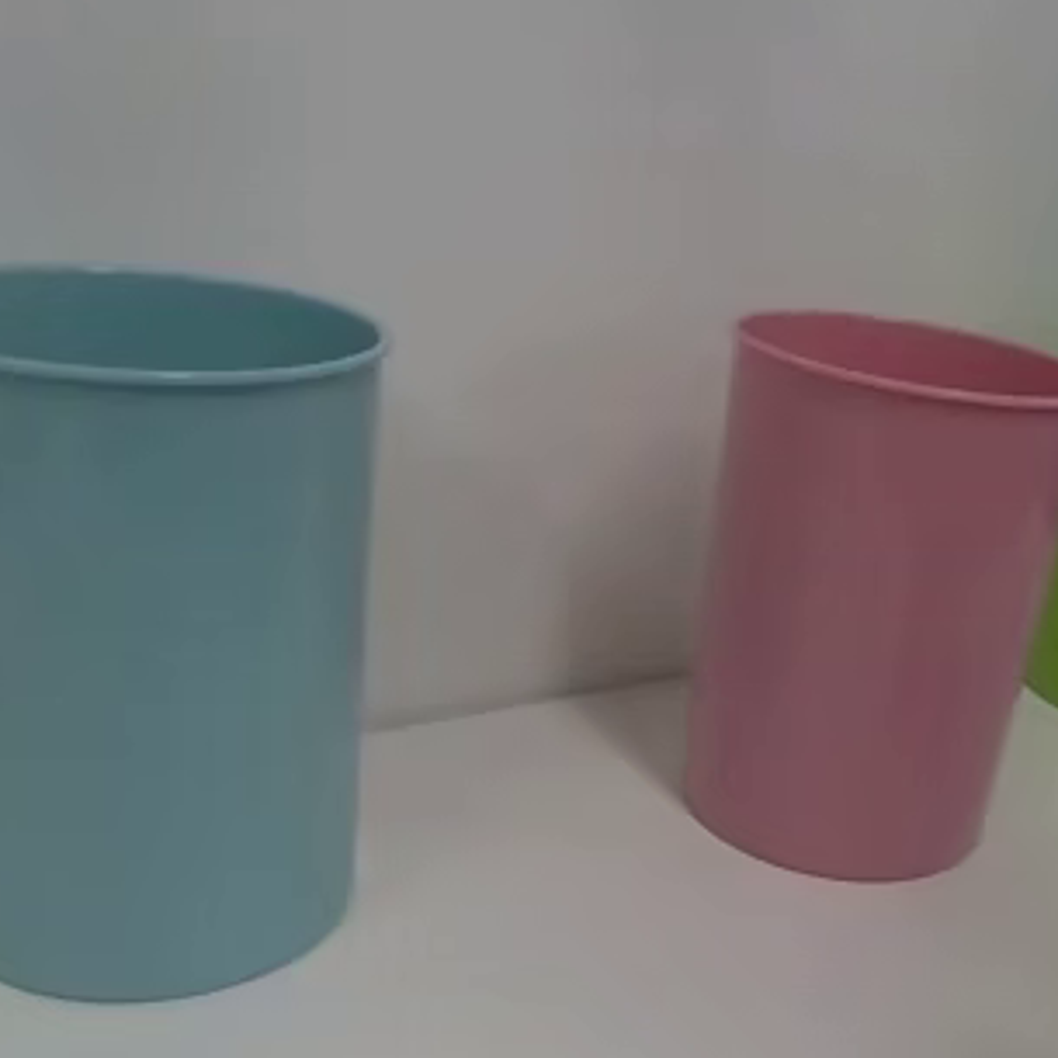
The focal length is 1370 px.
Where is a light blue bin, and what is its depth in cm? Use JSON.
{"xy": [130, 615], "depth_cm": 38.2}
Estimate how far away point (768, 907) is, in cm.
54.3
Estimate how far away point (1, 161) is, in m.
0.45
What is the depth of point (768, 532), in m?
0.52
